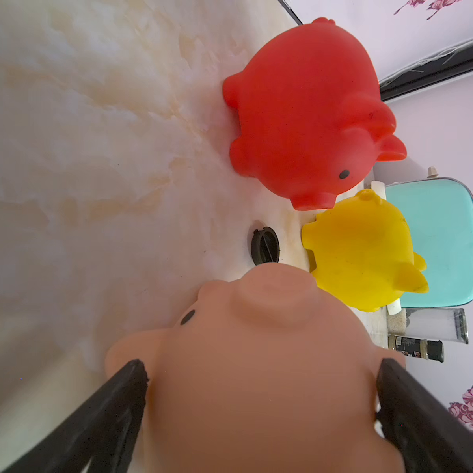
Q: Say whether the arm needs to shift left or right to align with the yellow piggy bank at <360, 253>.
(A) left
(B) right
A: B
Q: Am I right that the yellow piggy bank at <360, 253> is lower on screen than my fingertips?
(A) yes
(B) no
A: B
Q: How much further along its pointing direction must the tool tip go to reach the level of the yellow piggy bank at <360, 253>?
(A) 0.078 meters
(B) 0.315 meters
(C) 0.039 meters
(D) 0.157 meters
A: D
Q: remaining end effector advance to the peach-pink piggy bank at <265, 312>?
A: 0.010 meters
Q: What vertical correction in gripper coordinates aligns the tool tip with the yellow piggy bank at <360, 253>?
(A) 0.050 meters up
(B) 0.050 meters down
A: B
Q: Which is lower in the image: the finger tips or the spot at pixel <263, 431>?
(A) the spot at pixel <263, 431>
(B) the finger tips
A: A
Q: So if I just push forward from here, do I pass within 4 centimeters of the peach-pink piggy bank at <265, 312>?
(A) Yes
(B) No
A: A
